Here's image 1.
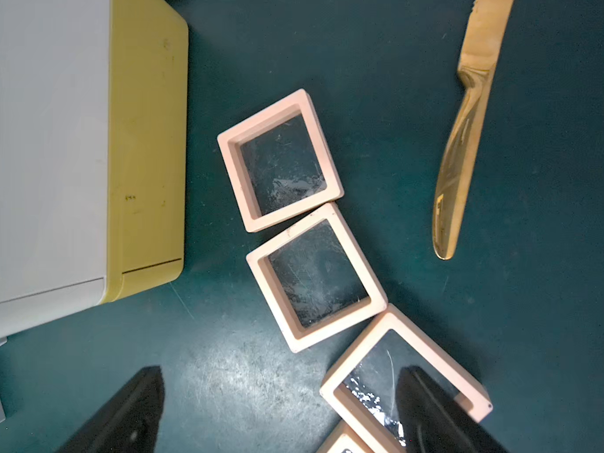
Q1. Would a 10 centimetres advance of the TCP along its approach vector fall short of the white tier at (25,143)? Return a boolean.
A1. false

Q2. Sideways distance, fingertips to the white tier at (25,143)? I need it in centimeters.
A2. left by 11.2

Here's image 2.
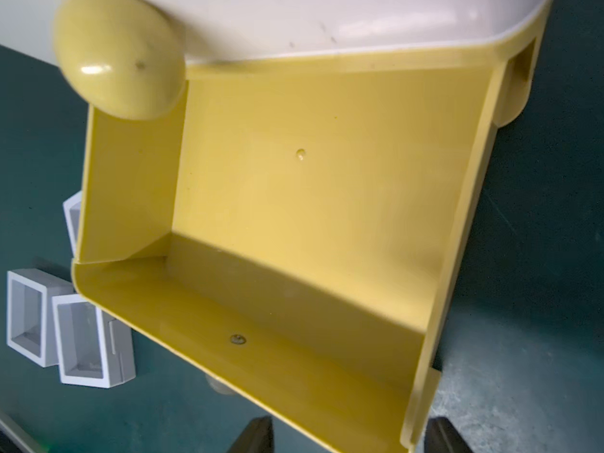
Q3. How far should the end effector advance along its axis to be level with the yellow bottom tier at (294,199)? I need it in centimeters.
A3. 11.2

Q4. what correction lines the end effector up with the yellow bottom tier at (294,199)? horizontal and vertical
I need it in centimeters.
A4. left by 3.0 / up by 3.4

